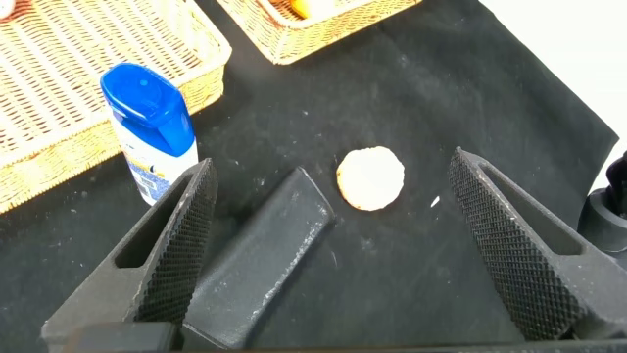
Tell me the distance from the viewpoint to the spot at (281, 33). Close to 38.6 centimetres.
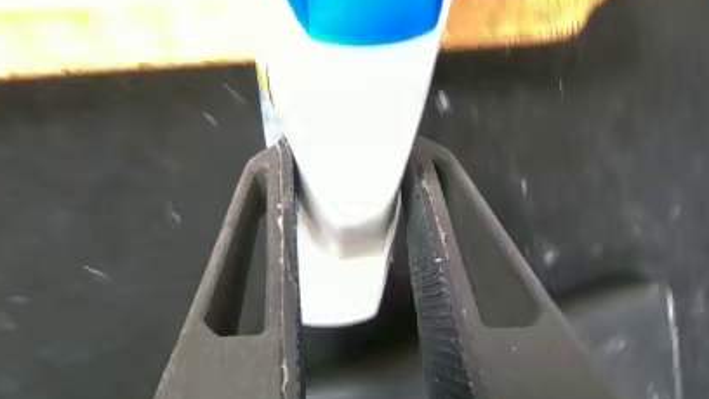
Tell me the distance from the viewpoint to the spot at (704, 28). Close to 31.6 centimetres.
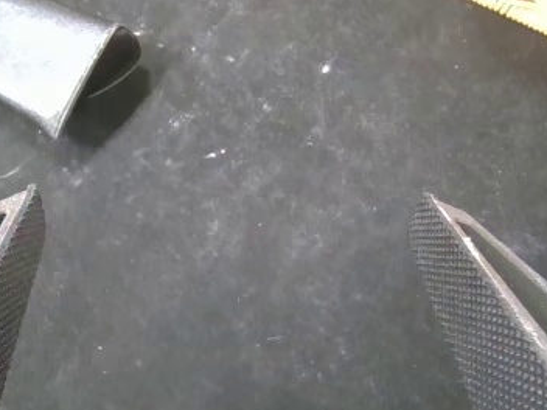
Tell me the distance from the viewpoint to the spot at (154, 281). Close to 24.3 centimetres.
